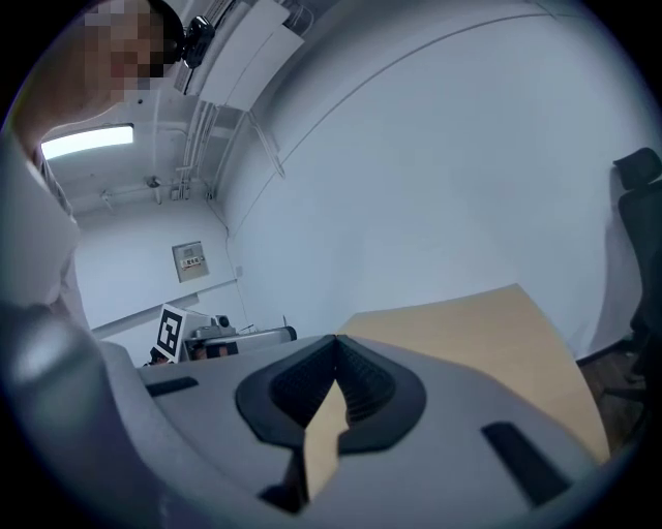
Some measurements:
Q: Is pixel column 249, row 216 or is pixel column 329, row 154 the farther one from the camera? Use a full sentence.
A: Between pixel column 249, row 216 and pixel column 329, row 154, the greater distance from the camera belongs to pixel column 249, row 216.
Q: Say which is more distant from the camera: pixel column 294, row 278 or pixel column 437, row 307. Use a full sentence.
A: Out of pixel column 294, row 278 and pixel column 437, row 307, the one further from the camera is pixel column 294, row 278.
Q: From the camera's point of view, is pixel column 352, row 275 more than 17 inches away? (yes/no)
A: yes
